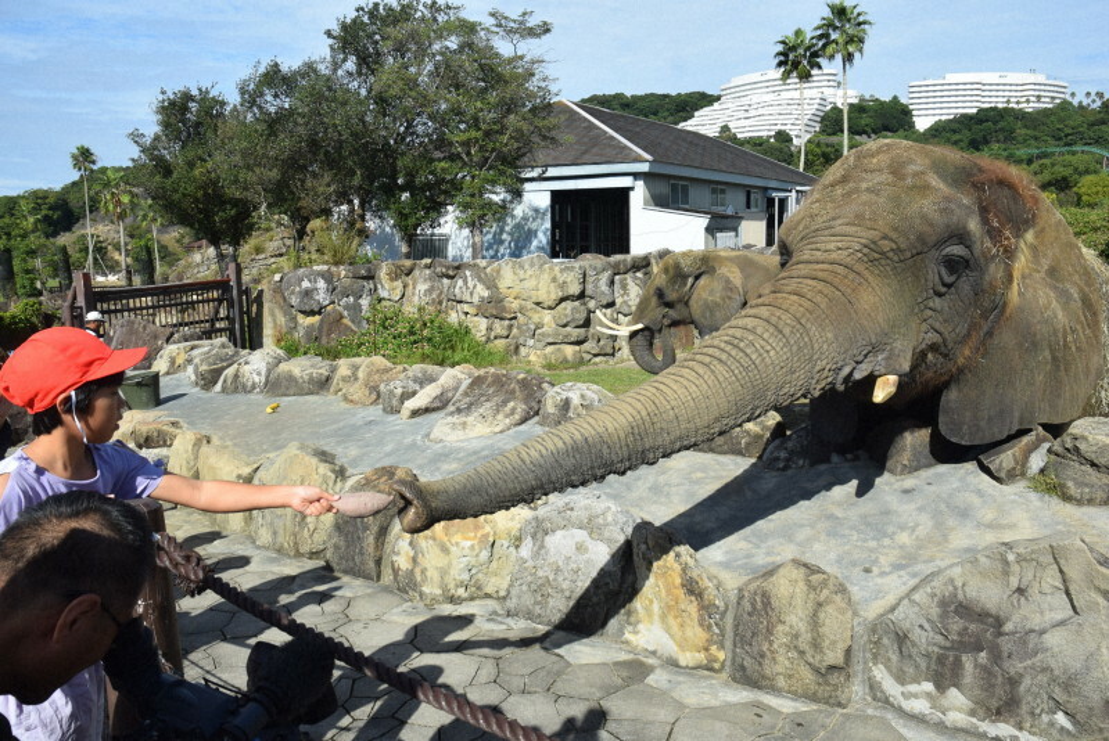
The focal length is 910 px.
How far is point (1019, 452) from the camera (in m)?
4.277
